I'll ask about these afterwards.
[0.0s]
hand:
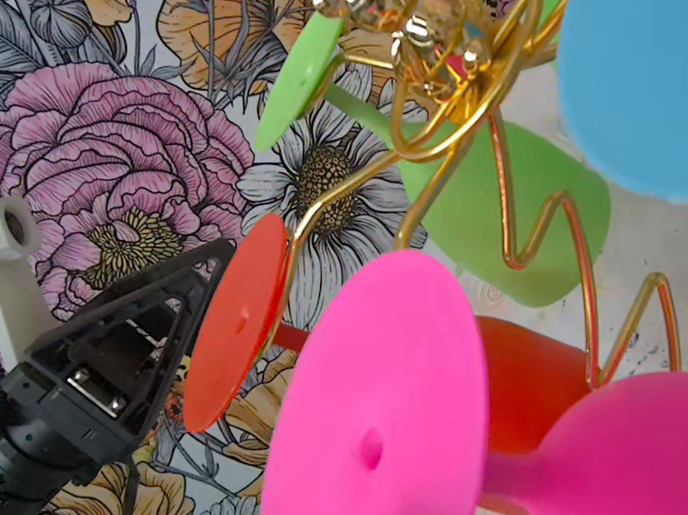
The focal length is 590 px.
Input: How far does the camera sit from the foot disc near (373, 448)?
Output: Roughly 11.9 centimeters
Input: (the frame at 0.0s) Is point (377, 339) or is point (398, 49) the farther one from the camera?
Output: Point (398, 49)
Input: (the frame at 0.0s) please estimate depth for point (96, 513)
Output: Roughly 75.5 centimeters
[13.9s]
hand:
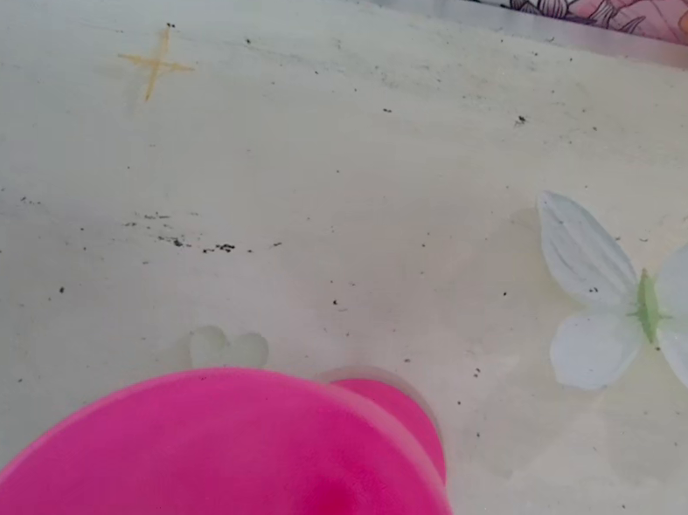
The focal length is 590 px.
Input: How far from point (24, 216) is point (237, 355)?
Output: Roughly 11.3 centimeters
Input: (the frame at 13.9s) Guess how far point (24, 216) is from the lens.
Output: Roughly 29.6 centimeters
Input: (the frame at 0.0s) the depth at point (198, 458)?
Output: Roughly 78.2 centimeters
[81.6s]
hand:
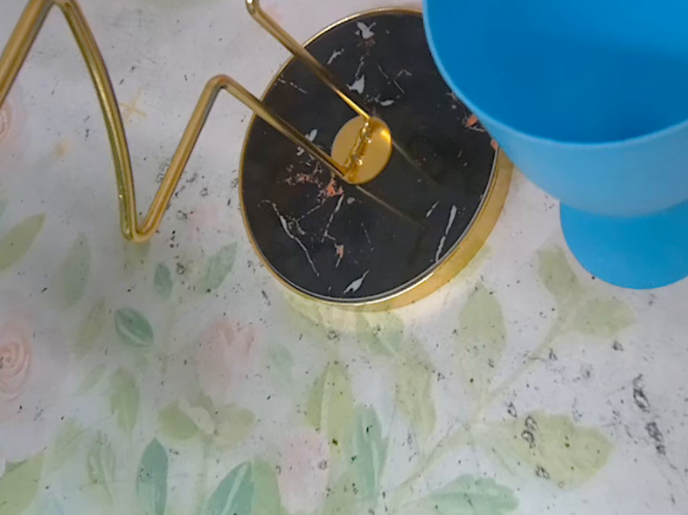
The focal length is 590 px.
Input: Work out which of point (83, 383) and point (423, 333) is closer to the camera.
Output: Point (423, 333)
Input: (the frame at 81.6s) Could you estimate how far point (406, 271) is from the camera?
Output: Roughly 28.4 centimeters
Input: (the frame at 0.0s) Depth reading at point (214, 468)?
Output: Roughly 79.0 centimeters
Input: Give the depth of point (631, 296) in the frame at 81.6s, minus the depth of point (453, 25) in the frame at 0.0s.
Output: 8.0 centimeters
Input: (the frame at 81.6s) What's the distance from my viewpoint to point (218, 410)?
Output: Roughly 35.0 centimeters
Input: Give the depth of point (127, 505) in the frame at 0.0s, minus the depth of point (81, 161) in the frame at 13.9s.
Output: 46.5 centimeters
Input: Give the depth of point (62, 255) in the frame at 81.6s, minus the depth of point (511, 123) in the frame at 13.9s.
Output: 17.4 centimeters
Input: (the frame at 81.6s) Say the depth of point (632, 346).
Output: Roughly 24.1 centimeters
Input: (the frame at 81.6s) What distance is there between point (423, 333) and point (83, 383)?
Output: Roughly 22.8 centimeters
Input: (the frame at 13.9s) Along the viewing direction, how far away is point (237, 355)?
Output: Roughly 27.0 centimeters
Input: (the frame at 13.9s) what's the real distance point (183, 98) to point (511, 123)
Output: Roughly 15.5 centimeters
